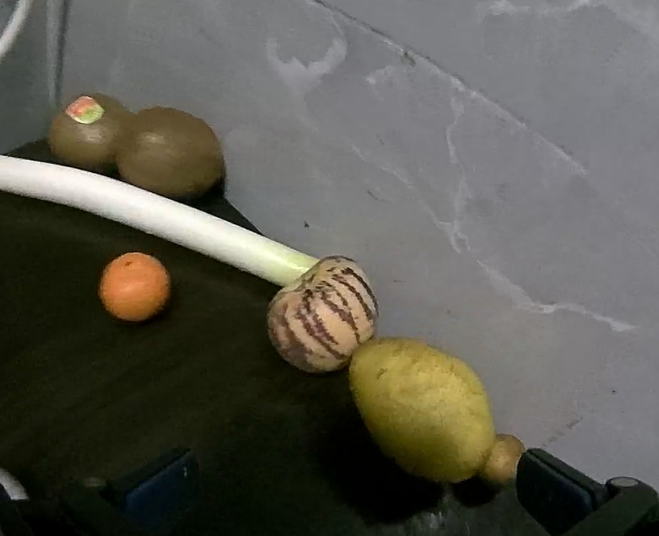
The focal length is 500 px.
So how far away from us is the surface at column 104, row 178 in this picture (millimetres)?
269 mm, roughly.
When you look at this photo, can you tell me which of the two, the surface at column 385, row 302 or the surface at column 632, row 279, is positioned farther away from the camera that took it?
The surface at column 385, row 302 is further away.
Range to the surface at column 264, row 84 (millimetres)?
It's about 254 mm away.
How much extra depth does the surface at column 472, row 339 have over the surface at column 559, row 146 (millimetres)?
64 mm behind.
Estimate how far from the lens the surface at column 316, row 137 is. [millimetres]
I'd say 242 mm.
